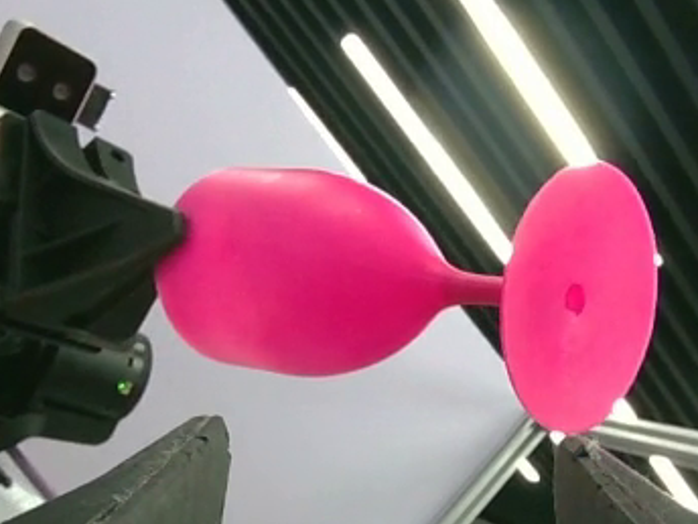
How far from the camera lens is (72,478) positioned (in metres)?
0.820

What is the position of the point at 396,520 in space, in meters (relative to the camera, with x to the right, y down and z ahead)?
(0.060, 0.324, 0.966)

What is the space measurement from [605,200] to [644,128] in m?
2.182

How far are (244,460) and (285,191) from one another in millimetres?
664

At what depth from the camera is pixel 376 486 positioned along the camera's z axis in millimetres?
958

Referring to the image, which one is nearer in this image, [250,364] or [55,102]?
[250,364]

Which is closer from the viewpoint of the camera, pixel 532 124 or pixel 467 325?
pixel 467 325

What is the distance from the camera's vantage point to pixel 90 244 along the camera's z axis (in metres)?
0.326

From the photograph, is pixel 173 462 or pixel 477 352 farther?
pixel 477 352

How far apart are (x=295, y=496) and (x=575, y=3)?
170.1cm

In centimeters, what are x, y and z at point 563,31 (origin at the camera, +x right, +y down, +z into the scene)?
(58.7, -62.5, 220.6)

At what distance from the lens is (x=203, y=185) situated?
312 millimetres

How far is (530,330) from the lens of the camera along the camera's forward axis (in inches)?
8.07

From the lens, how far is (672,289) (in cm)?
262.5

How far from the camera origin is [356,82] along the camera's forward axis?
3203mm

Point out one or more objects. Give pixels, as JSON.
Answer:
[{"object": "glass", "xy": [339, 271]}]

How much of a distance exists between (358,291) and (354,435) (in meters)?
0.711

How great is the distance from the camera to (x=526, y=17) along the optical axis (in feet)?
7.446
